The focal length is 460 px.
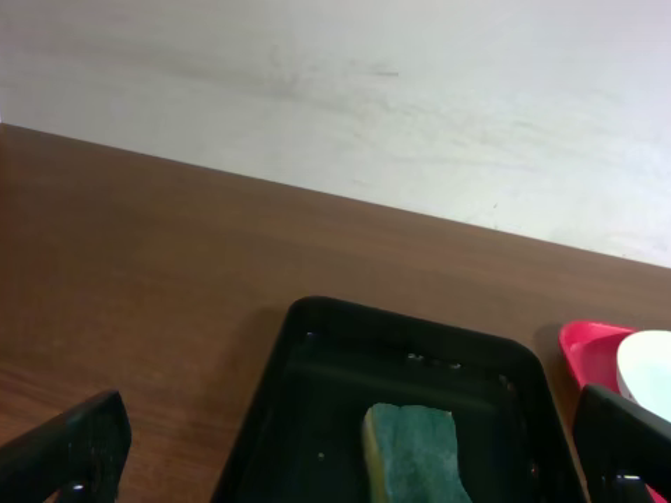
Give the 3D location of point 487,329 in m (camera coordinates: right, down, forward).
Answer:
(0.143, 0.073, 0.420)

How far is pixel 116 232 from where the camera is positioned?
46.0cm

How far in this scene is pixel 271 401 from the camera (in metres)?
0.301

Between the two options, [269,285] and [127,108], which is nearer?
[269,285]

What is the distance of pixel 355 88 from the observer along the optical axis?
1.861 feet

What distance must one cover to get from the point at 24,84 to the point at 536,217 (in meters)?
0.721

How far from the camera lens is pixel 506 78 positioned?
0.535 m

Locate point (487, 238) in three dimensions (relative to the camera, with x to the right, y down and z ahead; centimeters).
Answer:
(20.2, -1.8, 59.5)

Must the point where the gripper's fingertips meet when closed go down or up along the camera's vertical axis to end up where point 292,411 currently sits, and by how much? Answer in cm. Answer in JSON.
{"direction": "down", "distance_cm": 7.2}

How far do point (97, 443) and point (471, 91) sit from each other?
558 millimetres

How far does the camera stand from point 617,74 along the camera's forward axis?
514 mm

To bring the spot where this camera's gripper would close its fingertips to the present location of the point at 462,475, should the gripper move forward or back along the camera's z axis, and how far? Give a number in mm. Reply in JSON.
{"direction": "forward", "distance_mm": 182}

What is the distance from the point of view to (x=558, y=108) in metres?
0.540

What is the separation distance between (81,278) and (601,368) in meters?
0.460

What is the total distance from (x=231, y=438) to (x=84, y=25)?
22.08 inches

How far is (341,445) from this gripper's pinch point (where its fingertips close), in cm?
20.8

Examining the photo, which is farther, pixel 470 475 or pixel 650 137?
pixel 650 137

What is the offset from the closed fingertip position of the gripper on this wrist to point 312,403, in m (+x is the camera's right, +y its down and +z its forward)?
(-0.019, 0.069, 0.215)

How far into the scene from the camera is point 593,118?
539mm

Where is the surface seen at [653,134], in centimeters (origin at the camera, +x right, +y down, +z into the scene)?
(39.0, -14.3, 53.6)

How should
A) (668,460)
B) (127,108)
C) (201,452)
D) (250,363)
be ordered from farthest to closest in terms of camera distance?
(127,108) > (250,363) > (201,452) > (668,460)

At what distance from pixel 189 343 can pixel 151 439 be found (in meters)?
0.085

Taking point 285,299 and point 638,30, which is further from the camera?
point 638,30

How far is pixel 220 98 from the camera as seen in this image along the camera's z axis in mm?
599

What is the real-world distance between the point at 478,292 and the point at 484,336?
0.450ft

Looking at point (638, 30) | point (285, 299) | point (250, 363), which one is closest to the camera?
point (250, 363)

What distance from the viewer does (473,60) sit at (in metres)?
0.531
